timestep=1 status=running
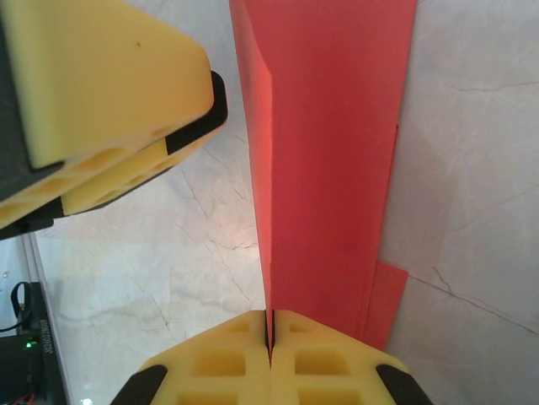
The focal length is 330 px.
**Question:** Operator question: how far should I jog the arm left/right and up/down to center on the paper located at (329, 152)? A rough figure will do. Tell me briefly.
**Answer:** 2 cm right and 4 cm up.

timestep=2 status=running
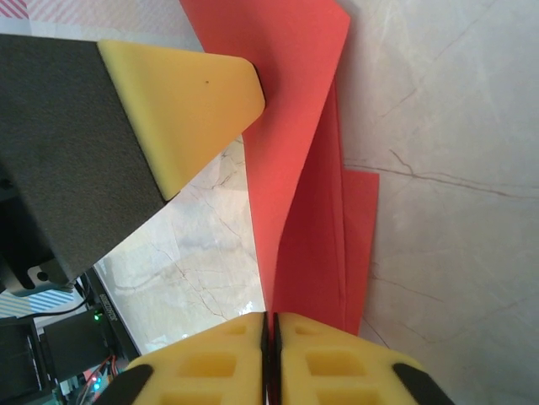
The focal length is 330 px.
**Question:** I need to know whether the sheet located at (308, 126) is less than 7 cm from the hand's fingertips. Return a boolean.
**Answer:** True

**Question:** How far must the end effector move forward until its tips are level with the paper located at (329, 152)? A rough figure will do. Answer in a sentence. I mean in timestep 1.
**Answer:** That'd be 4 cm.

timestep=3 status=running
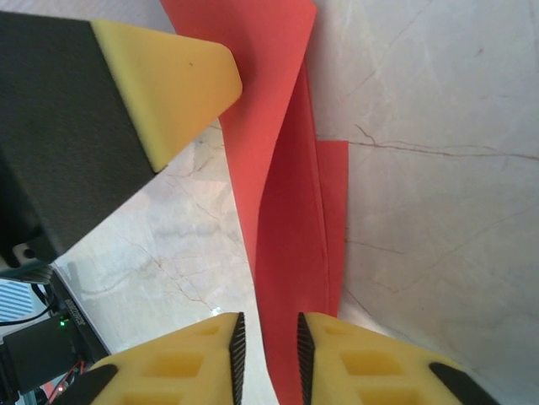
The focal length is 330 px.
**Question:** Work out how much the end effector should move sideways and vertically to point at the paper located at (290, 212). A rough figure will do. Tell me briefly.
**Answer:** 1 cm right and 2 cm up, then it's aligned.

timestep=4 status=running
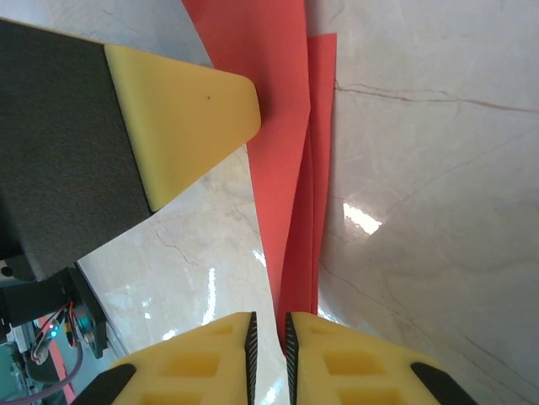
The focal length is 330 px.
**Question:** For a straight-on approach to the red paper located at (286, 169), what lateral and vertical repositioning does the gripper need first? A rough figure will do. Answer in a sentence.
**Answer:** Go 0 cm right and 4 cm up.

